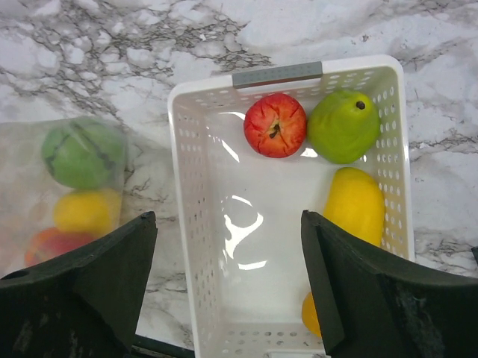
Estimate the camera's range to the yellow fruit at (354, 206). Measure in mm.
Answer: The depth is 285 mm.
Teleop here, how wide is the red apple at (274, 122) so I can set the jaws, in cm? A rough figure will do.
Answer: roughly 6 cm
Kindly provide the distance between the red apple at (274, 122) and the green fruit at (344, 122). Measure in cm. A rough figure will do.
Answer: My estimate is 7 cm.
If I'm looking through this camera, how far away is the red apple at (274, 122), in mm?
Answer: It's roughly 284 mm from the lens.
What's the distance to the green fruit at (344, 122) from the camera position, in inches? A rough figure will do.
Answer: Maybe 10 in.
